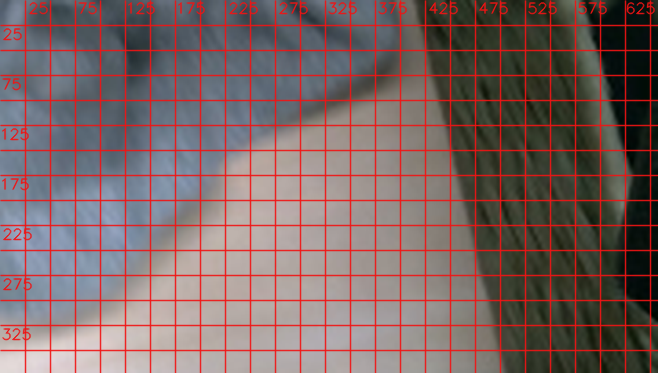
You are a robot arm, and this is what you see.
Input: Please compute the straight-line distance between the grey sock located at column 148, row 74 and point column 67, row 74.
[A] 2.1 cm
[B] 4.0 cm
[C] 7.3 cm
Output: [A] 2.1 cm
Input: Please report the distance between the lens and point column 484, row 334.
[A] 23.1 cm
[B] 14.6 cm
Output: [A] 23.1 cm
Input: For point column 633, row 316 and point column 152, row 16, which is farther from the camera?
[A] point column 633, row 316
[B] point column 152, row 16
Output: [B] point column 152, row 16
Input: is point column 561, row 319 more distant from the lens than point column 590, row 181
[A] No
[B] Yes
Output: [B] Yes
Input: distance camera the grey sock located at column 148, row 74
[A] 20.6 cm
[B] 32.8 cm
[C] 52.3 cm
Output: [A] 20.6 cm
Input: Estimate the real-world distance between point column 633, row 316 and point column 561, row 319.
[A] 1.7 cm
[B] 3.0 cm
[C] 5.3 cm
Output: [B] 3.0 cm
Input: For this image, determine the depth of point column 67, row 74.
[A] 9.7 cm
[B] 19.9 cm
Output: [B] 19.9 cm
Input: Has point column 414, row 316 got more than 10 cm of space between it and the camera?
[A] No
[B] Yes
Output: [B] Yes
